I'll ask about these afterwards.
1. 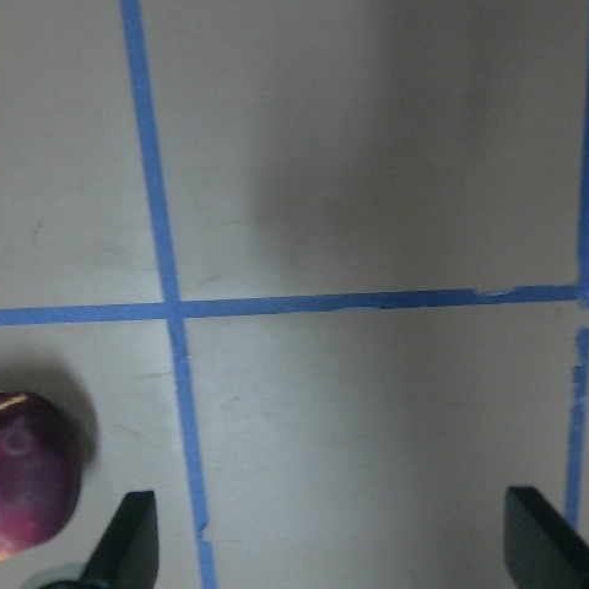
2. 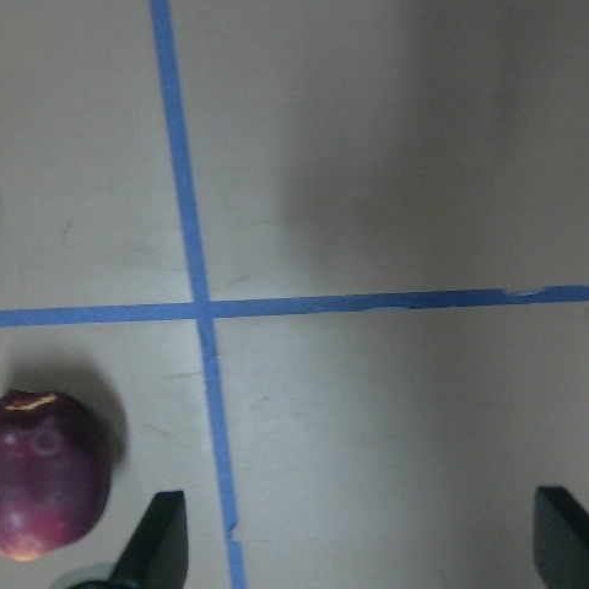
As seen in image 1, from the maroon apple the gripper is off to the right.
